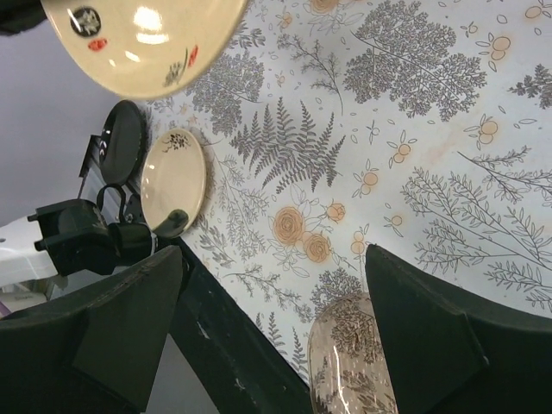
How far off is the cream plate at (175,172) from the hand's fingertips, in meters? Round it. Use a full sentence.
The Euclidean distance from the gripper fingertips to the cream plate at (175,172) is 0.37 m.
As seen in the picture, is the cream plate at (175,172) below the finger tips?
No.
